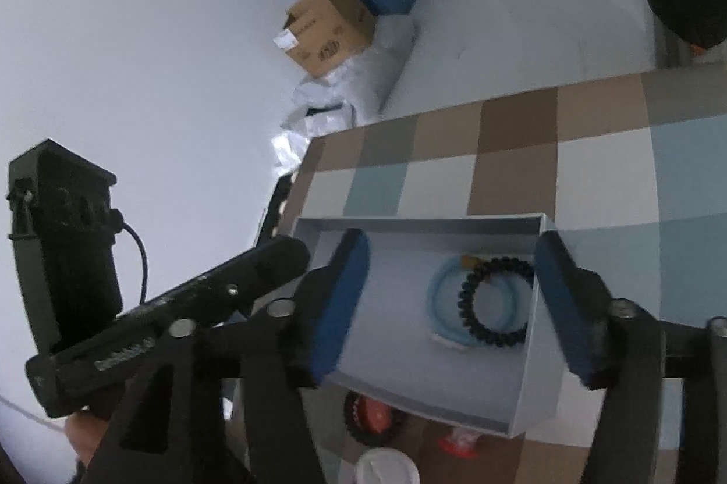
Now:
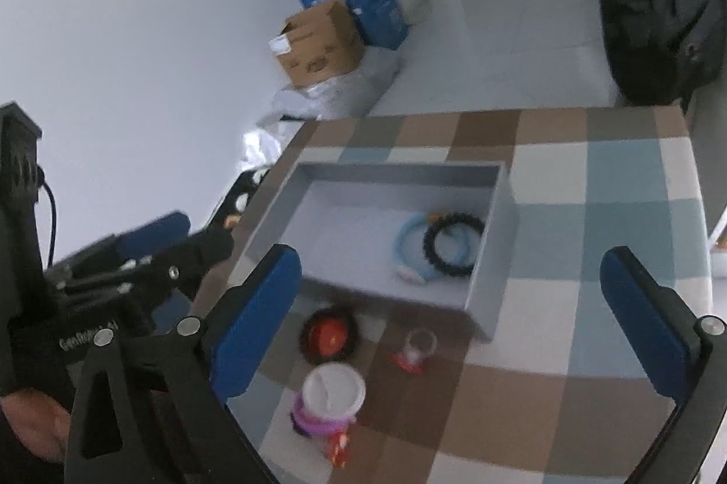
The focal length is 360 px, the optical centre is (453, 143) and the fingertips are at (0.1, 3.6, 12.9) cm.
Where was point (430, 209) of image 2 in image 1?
[464, 251]
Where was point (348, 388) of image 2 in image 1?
[401, 477]
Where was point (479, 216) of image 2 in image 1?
[525, 259]
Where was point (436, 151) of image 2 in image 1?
[461, 164]
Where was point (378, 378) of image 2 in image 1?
[429, 465]
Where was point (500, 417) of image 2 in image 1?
out of view
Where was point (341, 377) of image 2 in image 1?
[394, 464]
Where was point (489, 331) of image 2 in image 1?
[548, 415]
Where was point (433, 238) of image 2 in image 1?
[471, 298]
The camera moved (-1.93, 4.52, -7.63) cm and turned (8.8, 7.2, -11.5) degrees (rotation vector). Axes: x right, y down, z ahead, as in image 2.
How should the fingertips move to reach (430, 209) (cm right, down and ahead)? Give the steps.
Same point in image 1: (464, 251)
Lens distortion: small
Without the rotation = (464, 251) rotated by (-8.8, -7.2, 11.5) degrees = (389, 311)
Parallax in y = 311 - 209 = 102 px
Pixels from centre = 311 - 143 = 168 px
Depth = (focal length · move down - pixels from centre · move ahead) / parallax = (360 · 4.52 - 168 · (-7.63)) / 102 = (1627.2 - (-1281.84)) / 102 = 2909.04 / 102 = 28.5 cm
Right of the camera = (x - centre x) · depth / focal length = (430 - 453) · 28.5 / 360 = -1.8 cm
Down from the camera = (y - centre y) · depth / focal length = (209 - 143) · 28.5 / 360 = 5.2 cm
From the fingertips = (right, down, depth) - fingertips = (-1.8, 5.2, 28.5) - (0.1, 3.6, 12.9) = (-1.9, 1.6, 15.6) cm
Would closing now pinch that exact spot? no
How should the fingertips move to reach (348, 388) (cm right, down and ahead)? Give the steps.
Same point in image 1: (401, 477)
Lens distortion: too large to triangulate
Depth by eye ≈ 17.7 cm
Right of the camera ≈ -6.4 cm
Down from the camera ≈ 15.0 cm
From the fingertips = (right, down, depth) - fingertips = (-6.4, 15.0, 17.7) - (0.1, 3.6, 12.9) = (-6.5, 11.4, 4.8) cm
Would closing now pinch that exact spot? no
